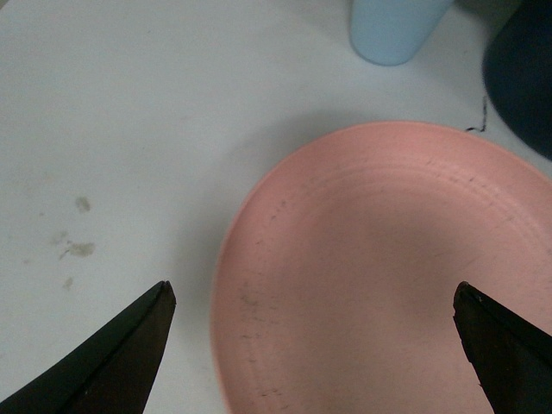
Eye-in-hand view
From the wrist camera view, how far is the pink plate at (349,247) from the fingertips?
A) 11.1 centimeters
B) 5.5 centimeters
A)
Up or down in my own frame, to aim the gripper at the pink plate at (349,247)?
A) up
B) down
B)
